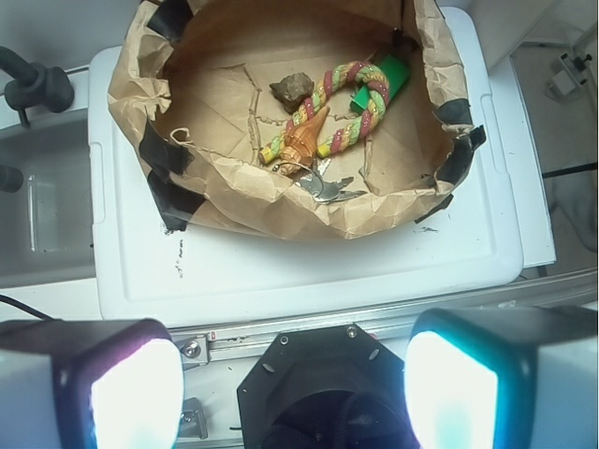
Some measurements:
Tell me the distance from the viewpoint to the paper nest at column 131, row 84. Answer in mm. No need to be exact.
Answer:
203
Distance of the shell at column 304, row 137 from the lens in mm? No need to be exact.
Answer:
278
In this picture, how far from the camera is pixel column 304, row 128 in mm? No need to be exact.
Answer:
283
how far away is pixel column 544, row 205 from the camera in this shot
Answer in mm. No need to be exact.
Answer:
291
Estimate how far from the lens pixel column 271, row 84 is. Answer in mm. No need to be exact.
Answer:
299
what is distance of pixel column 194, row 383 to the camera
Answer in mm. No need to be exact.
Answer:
290
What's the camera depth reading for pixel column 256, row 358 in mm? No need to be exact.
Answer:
289
